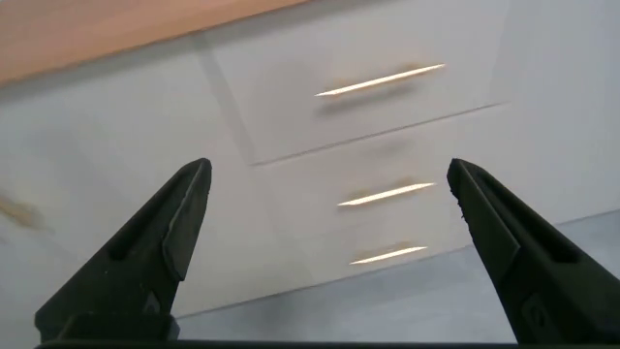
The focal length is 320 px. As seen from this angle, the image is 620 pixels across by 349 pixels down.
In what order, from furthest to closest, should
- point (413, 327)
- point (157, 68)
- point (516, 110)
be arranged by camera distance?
point (413, 327) > point (516, 110) > point (157, 68)

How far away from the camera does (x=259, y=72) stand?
1.198 ft

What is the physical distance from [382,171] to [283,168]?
162 millimetres

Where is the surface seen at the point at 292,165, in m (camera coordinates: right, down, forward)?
(-0.025, -0.013, 0.471)

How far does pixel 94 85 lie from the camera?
1.115ft

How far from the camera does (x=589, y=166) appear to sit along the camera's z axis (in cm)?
60.1

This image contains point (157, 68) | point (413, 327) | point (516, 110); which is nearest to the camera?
point (157, 68)

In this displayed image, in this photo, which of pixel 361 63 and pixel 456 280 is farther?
pixel 456 280

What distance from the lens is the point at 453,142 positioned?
49.6 cm

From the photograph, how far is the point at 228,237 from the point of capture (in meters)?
0.555

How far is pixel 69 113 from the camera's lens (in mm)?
357

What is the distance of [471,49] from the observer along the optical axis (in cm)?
39.1

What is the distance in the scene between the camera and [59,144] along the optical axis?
0.383 meters

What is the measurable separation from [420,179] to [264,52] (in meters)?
0.343

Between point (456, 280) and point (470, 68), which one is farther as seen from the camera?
point (456, 280)

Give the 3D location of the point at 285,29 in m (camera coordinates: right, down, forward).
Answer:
(-0.025, -0.154, 0.337)

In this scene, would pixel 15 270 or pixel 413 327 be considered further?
pixel 413 327

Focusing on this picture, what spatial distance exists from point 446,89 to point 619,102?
31.0 cm

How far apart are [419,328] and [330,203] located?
0.447 meters

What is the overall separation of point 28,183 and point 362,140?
45.7cm

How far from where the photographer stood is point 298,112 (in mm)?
411

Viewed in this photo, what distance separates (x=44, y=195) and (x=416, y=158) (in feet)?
1.792

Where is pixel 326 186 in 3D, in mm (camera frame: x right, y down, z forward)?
(30, 21, 517)
